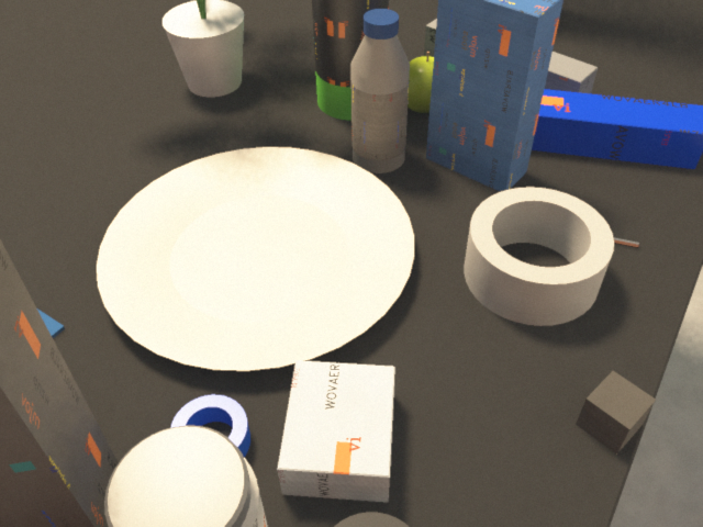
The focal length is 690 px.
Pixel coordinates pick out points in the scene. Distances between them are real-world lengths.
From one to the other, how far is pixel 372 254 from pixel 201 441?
0.27 metres

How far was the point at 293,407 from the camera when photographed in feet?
1.47

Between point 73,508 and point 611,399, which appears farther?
point 611,399

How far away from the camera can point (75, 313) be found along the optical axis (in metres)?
0.55

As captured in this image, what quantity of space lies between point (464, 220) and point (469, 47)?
0.15 m

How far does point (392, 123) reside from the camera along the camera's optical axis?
2.074 ft

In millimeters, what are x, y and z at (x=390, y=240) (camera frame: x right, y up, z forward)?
(33, 19, 584)

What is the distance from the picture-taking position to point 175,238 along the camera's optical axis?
604 millimetres

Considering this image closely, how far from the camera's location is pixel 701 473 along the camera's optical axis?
55.11 inches

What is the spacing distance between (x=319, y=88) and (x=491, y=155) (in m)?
0.21

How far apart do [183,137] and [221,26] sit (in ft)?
0.40

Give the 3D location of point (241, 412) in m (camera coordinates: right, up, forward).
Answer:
(-0.074, -0.100, 0.464)

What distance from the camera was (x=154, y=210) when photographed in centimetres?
61.7

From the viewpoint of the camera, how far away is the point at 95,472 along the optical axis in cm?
38.5

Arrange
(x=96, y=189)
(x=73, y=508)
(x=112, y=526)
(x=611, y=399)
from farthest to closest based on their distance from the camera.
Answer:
(x=96, y=189) > (x=611, y=399) > (x=73, y=508) > (x=112, y=526)

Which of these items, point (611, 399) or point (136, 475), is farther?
point (611, 399)

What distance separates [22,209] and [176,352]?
10.03 inches

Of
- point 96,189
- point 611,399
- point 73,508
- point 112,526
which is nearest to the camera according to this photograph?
point 112,526

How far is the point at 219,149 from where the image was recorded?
70.1 centimetres

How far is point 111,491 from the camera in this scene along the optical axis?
332 millimetres

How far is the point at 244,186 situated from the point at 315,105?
0.518ft

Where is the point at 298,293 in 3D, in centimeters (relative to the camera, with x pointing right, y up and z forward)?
(-4.3, -2.4, 55.8)

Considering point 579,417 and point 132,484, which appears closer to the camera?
point 132,484
